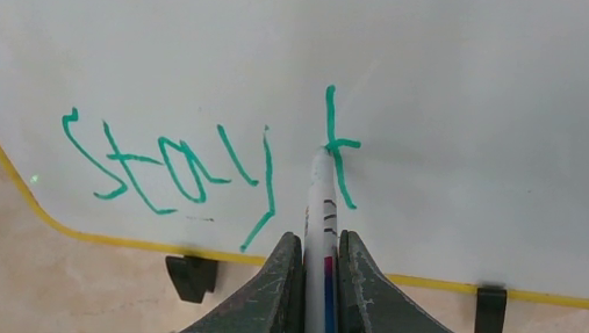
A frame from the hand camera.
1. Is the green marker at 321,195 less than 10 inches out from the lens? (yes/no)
yes
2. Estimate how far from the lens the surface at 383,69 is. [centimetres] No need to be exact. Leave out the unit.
17
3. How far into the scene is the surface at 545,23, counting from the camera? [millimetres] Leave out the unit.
147
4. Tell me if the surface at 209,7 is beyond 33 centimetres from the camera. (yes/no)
no
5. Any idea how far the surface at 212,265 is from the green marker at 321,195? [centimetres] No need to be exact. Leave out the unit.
14
